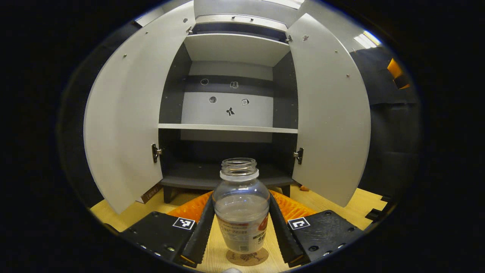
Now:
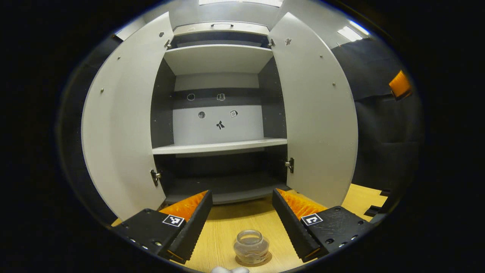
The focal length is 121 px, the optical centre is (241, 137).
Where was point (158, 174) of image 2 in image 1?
[159, 151]
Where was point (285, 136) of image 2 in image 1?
[296, 126]
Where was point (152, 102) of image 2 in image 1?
[166, 79]
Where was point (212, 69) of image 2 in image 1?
[229, 58]
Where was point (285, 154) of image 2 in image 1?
[294, 145]
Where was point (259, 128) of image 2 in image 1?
[269, 119]
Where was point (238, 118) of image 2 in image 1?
[248, 107]
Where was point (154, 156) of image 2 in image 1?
[159, 130]
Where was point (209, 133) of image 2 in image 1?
[218, 117]
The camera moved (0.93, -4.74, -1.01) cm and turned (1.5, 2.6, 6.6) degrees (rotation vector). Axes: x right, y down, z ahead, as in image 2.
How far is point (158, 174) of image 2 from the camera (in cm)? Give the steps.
Same point in image 1: (159, 151)
Lens distortion: too large to triangulate
Estimated depth ≈ 29.5 cm
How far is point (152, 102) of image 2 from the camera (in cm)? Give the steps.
Same point in image 1: (166, 79)
Lens distortion: too large to triangulate
Estimated depth ≈ 30.5 cm
